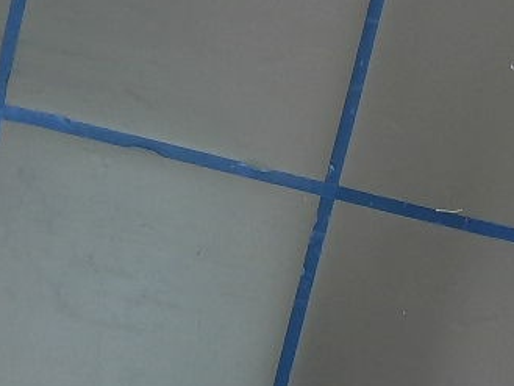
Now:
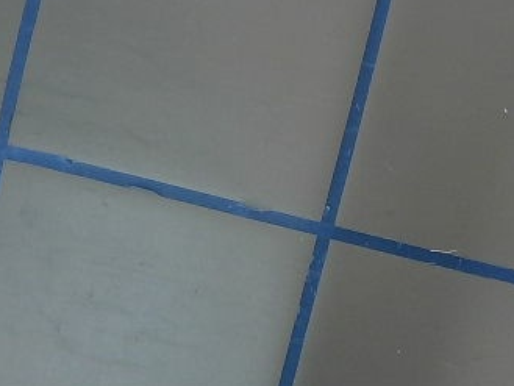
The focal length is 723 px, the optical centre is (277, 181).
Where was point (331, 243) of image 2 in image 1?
[336, 203]
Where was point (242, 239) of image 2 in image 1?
[245, 200]
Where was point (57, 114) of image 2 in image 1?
[54, 73]
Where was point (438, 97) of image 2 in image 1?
[443, 54]
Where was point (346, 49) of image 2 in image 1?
[349, 5]
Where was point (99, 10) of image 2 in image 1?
out of view
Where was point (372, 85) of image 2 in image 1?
[377, 41]
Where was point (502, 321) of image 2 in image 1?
[508, 281]
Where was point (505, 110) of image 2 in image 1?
[512, 66]
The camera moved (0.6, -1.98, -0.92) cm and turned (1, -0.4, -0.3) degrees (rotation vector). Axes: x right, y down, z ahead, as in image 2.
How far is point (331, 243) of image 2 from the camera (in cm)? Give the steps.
Match in image 1: (336, 203)
Lens distortion: small
Corrected for the turn = (336, 203) rotated by (-1, 0.4, 0.3) degrees = (341, 216)
Parallax in y = 216 − 243 = -27 px
Pixels from centre = 216 − 181 = 35 px
Depth = (focal length × move down − pixels from centre × move ahead) ÷ parallax = (723 × (-1.98) − 35 × (-0.92)) ÷ (-27) = (-1431.54 − (-32.2)) ÷ (-27) = -1399.34 ÷ (-27) = 51.8 cm
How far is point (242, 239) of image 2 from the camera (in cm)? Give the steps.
Match in image 1: (245, 200)
Lens distortion: small
Corrected for the turn = (245, 200) rotated by (-1, 0.4, 0.3) degrees = (250, 212)
Parallax in y = 212 − 239 = -27 px
Pixels from centre = 212 − 181 = 31 px
Depth = (focal length × move down − pixels from centre × move ahead) ÷ parallax = (723 × (-1.98) − 31 × (-0.92)) ÷ (-27) = (-1431.54 − (-28.52)) ÷ (-27) = -1403.02 ÷ (-27) = 52.0 cm
